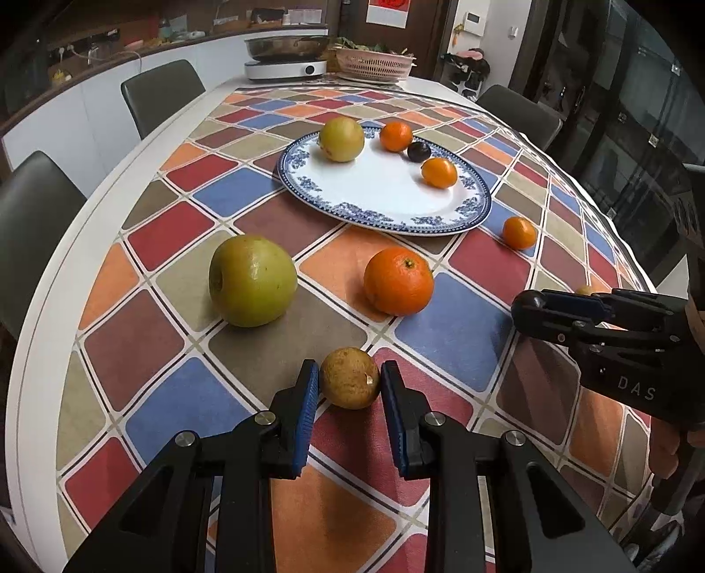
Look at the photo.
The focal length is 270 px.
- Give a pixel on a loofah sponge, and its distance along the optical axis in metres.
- I can't see the loofah sponge here.
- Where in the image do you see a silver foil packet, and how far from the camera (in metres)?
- This image doesn't seem to have a silver foil packet in it.
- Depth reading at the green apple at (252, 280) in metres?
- I'd estimate 0.117 meters.
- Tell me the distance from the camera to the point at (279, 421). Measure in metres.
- About 0.078 meters from the camera.
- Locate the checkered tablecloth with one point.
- (454, 326)
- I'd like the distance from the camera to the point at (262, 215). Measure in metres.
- That's 0.202 meters.
